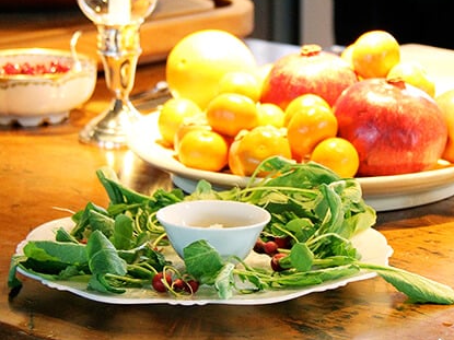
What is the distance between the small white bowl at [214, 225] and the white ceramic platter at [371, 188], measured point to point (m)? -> 0.2
